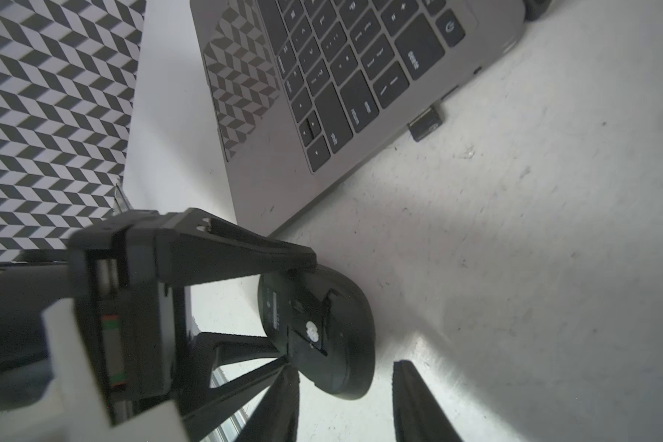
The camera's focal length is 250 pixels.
Could the fingertips reach the wireless mouse receiver only by traveling more than 20cm in a straight line? Yes or no?
=> No.
In the photo, compared with the wireless mouse receiver, is the black mouse down or up?
=> Down.
Looking at this image, if the gripper moves 6cm forward, will the fingertips stop short of the black mouse? Yes or no?
=> No.
